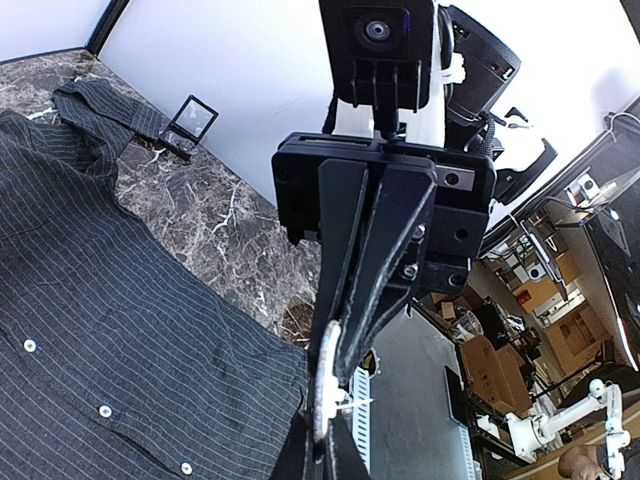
Prompt: From the camera, how far is pixel column 388, row 422? A rough figure will do.
Response: Approx. 511 mm.

Prompt: Which one is closer to the lens, pixel column 411, row 320 or pixel column 555, row 324, in this image?
Response: Pixel column 411, row 320.

Prompt: Distance, pixel column 153, row 103 to pixel column 489, row 23? A rough figure will do.
Response: Approx. 734 mm.

Prompt: Figure out whether pixel column 153, row 103 or pixel column 540, row 103 is nearer the camera.
Response: Pixel column 540, row 103.

Prompt: How long would a straight line from pixel column 388, row 422 to pixel column 524, row 345 be? A rough figure will do.
Response: Approx. 3633 mm.

Prompt: Need depth of pixel column 489, row 23 from the camera. A rough figure will do.
Response: Approx. 511 mm.

